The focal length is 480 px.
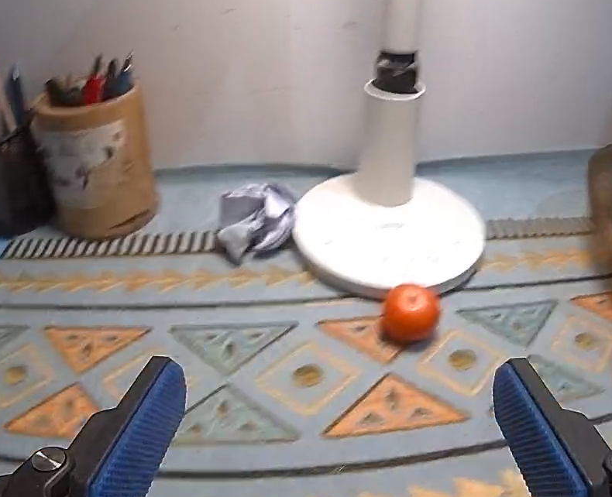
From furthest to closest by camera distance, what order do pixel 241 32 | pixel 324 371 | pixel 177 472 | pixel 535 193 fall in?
1. pixel 535 193
2. pixel 241 32
3. pixel 324 371
4. pixel 177 472

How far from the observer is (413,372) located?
0.29 metres

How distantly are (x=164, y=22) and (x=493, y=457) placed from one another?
0.42m

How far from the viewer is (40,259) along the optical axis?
373mm

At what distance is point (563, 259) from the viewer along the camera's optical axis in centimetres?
37.6

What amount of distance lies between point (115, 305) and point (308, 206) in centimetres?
17.9

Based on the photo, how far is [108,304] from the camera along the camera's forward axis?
0.34m

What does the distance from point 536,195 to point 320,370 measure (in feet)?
1.02

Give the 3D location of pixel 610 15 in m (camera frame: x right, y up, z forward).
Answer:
(0.309, 0.239, 0.373)

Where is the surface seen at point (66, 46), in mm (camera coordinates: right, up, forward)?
(-225, 184, 374)

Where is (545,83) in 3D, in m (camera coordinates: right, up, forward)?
(0.244, 0.169, 0.423)

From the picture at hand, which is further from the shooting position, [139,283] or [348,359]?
[139,283]

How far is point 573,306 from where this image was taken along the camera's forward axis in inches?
13.04

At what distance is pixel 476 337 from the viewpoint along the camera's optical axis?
312 mm

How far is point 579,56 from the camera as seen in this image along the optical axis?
1.321ft

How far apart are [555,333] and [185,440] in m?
0.26

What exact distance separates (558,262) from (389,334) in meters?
0.18

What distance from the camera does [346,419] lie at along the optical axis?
26.5 centimetres

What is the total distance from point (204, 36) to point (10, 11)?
19.6 cm

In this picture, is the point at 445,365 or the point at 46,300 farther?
the point at 46,300

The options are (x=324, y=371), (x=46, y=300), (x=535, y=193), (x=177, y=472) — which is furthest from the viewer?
(x=535, y=193)

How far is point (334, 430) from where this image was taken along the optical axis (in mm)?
260

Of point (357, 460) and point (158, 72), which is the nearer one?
point (357, 460)
